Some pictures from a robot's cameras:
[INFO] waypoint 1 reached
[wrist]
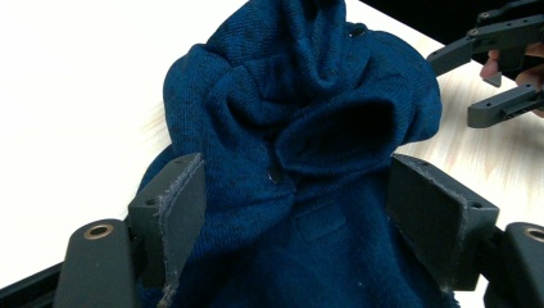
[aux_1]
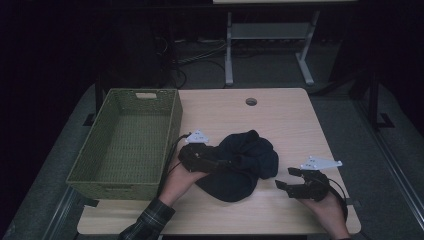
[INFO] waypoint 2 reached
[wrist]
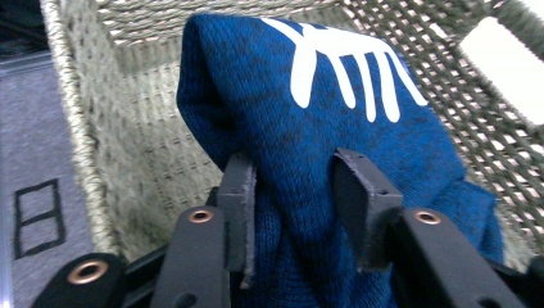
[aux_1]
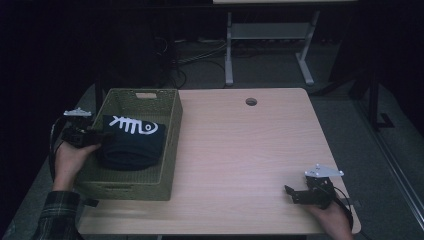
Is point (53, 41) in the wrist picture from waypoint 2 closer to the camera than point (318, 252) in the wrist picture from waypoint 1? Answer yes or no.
yes
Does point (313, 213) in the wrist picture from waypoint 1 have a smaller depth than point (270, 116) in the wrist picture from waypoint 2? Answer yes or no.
no
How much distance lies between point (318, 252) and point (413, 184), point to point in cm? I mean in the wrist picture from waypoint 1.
10.6
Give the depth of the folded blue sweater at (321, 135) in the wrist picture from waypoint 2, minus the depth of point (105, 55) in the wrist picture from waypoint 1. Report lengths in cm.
-14.7
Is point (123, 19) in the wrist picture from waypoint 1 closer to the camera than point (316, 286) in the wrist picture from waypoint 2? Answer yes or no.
no
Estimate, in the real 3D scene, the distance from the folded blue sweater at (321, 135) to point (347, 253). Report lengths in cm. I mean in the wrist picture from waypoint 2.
4.1
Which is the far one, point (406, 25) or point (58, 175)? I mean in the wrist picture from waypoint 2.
point (58, 175)
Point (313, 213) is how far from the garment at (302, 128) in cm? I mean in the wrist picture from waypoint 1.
6.2
